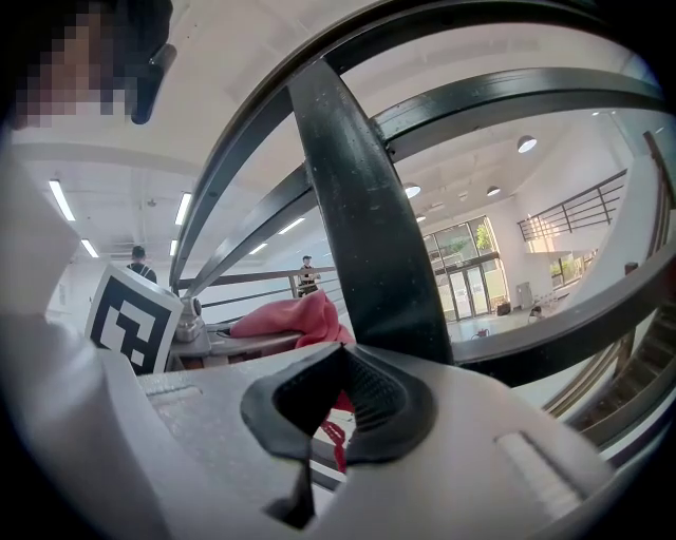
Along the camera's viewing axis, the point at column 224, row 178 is 0.24 m out.
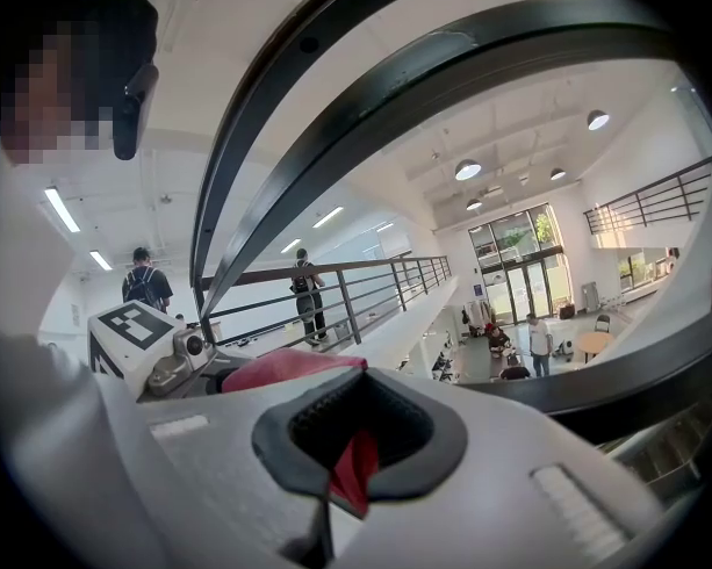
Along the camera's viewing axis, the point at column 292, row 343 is 1.24 m out.
